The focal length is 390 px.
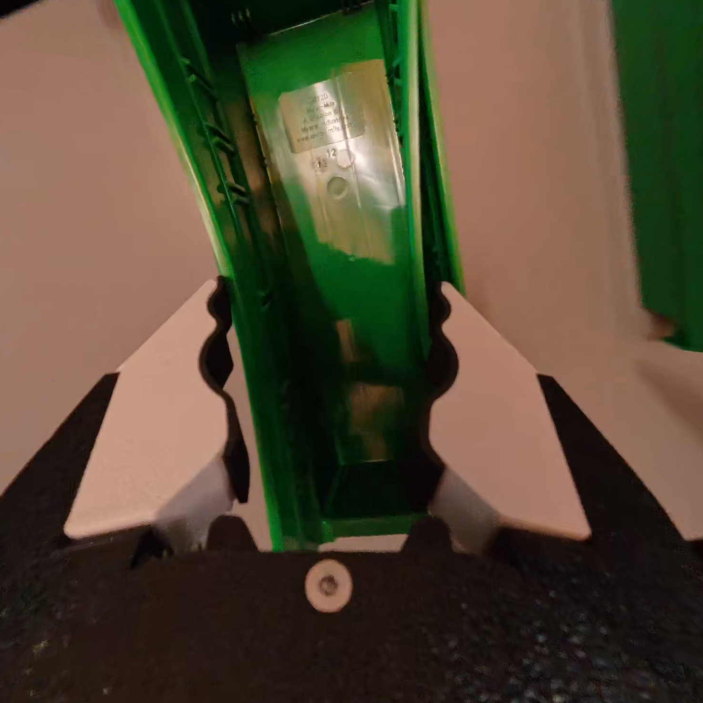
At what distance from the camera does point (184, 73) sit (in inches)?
5.32

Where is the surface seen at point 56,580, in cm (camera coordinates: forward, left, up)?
(5.4, 4.1, -3.2)

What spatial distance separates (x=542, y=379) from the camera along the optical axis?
9.2 cm

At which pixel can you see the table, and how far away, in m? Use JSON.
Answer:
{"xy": [22, 210], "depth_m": 0.283}

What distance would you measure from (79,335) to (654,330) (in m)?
0.470

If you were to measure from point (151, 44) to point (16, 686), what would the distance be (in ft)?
0.530

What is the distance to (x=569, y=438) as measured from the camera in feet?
0.259

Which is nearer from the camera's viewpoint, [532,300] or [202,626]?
[202,626]

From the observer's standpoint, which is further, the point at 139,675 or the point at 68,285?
the point at 68,285

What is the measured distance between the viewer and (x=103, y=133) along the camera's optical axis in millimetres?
267

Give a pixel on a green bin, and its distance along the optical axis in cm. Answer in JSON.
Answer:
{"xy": [320, 160], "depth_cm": 19.0}

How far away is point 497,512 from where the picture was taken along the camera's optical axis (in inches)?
2.60

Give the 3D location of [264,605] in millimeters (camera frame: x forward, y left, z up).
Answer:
(50, 11, -31)

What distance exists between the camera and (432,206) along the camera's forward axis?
0.491 feet

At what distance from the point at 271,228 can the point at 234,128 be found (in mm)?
48

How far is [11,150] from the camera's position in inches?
10.60

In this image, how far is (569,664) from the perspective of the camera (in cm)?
4.8

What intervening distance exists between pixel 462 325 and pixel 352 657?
0.266 feet

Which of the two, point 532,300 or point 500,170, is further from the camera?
point 532,300
